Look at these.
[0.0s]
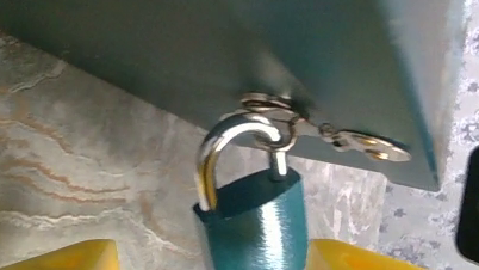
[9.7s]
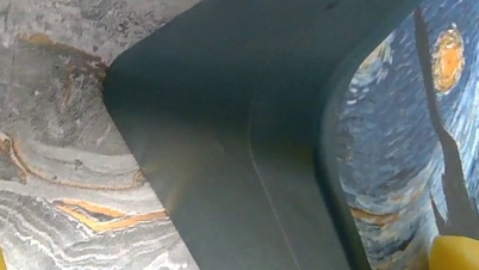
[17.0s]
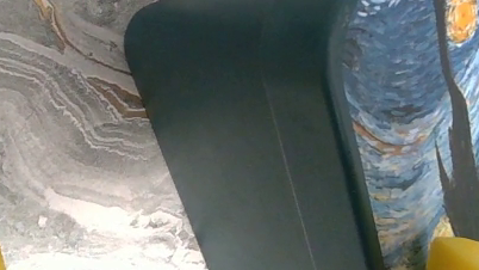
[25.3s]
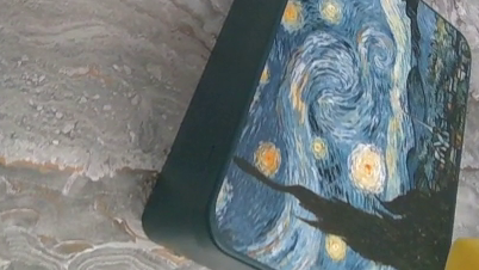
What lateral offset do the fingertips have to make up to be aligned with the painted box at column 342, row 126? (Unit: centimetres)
Right: 5.9 centimeters

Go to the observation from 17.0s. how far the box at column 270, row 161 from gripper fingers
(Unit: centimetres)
2.4 centimeters

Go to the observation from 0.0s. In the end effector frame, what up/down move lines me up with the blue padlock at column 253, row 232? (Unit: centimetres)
Up: 0.3 centimeters

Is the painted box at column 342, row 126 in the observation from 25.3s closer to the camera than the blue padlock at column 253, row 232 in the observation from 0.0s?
No

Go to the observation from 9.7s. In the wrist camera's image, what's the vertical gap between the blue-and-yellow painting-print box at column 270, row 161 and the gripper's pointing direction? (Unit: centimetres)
Up: 2.9 centimeters

